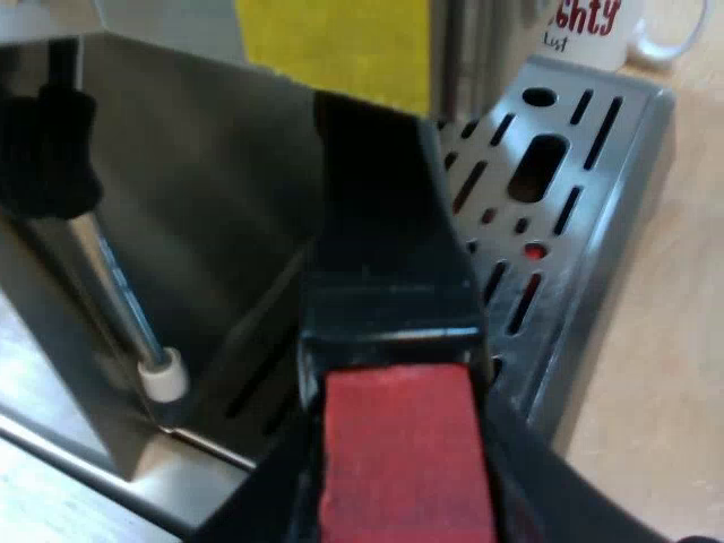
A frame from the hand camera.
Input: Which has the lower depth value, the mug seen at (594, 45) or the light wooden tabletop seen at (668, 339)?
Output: light wooden tabletop
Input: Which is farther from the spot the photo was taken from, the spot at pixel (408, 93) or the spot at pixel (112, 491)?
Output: spot at pixel (112, 491)
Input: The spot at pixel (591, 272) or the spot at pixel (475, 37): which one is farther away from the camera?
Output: spot at pixel (591, 272)
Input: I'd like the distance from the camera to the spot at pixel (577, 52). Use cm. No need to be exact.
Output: 47
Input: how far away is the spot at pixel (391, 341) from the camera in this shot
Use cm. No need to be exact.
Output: 9
